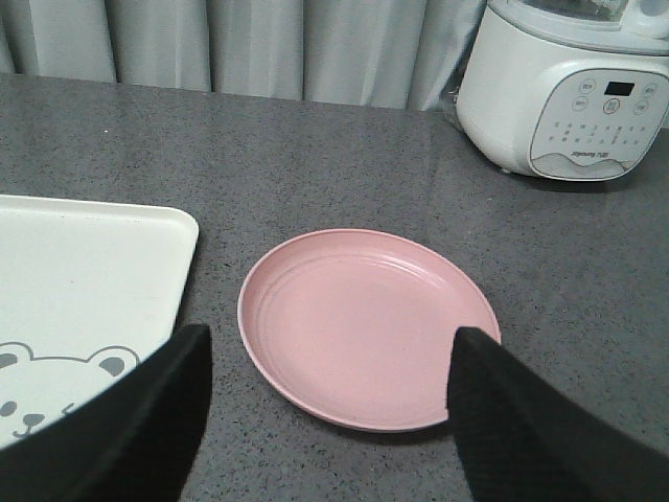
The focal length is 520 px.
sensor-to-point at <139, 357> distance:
36.4 cm
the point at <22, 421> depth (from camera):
31.7 cm
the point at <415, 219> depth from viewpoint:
54.5 cm
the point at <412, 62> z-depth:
73.0 cm
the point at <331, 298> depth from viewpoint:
42.6 cm
